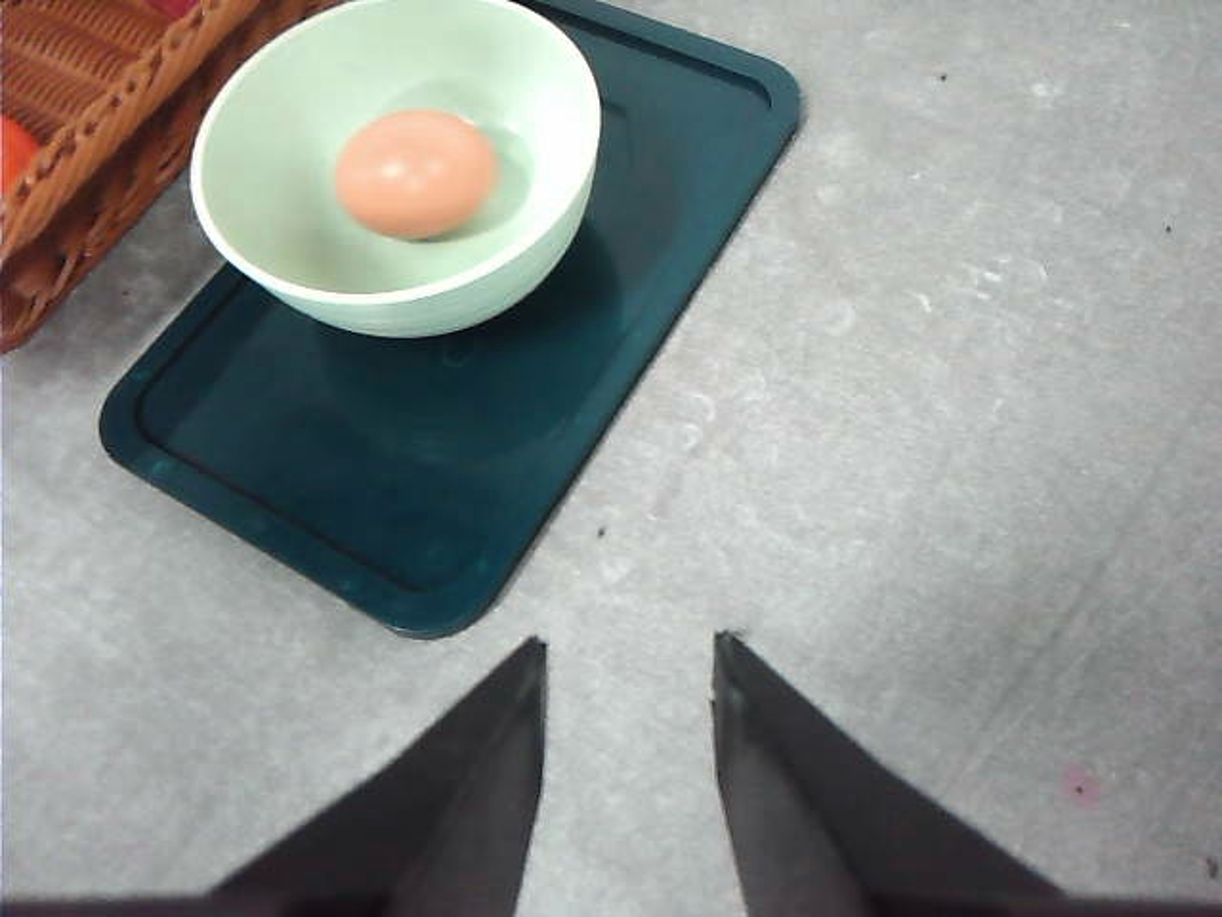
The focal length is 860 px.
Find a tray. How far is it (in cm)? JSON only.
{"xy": [401, 469], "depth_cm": 29.6}
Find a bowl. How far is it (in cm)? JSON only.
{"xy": [489, 62], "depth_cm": 31.7}
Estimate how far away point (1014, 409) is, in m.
0.295
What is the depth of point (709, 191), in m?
0.337
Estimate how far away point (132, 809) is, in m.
0.259
